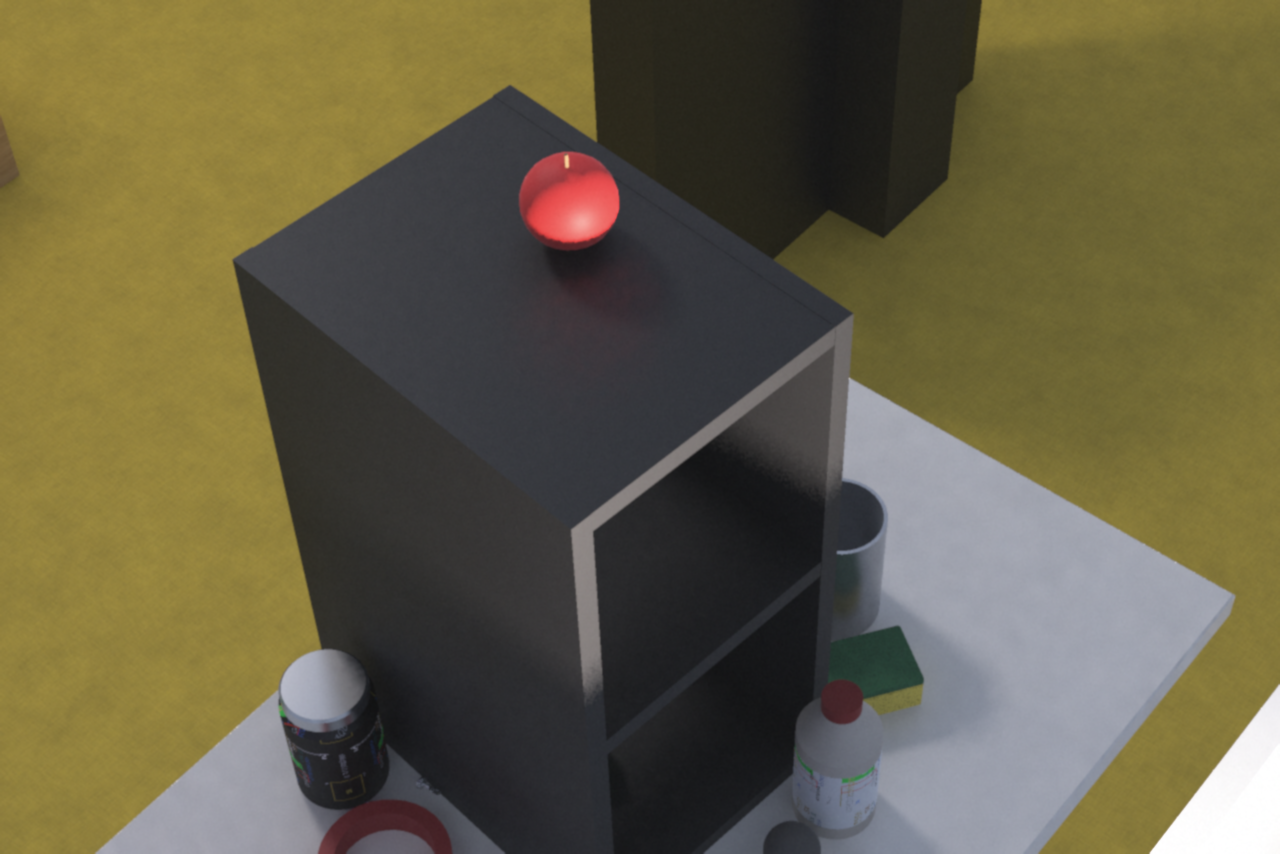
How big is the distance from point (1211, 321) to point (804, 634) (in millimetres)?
1527

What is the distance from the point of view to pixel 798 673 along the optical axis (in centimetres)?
162.7

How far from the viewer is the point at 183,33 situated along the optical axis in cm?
340.2

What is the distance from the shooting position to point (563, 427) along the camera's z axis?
4.214 ft

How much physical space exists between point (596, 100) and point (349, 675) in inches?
47.22

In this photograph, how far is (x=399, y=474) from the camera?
1378 millimetres

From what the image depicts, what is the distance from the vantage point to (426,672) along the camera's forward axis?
61.00 inches

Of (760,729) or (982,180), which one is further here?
(982,180)

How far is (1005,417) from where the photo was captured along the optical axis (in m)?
2.83

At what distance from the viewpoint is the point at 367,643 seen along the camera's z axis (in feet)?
5.28

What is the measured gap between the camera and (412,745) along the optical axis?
1667 mm

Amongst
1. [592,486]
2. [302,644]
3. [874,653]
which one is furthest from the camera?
[302,644]

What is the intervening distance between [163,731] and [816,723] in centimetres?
119.1

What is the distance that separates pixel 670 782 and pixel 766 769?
74 millimetres

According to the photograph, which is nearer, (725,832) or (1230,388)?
(725,832)

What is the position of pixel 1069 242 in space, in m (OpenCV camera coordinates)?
(0.599, -0.257, 3.044)

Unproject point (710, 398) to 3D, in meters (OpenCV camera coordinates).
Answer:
(0.042, -0.017, 1.297)
